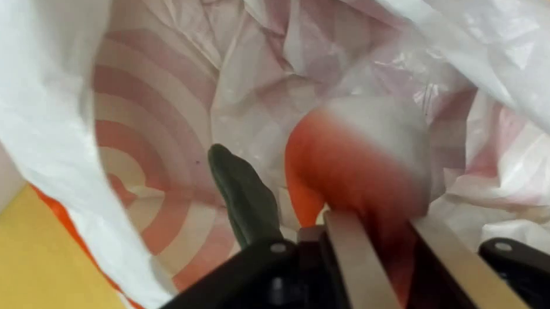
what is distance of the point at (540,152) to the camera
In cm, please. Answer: Approximately 24.1 centimeters
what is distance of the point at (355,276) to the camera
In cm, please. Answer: Approximately 9.7 centimeters
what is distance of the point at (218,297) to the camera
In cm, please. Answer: Approximately 9.5 centimeters
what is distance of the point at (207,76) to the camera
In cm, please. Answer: Approximately 34.4 centimeters
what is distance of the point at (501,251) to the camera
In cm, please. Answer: Approximately 11.9 centimeters
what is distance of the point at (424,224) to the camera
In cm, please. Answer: Approximately 13.7 centimeters
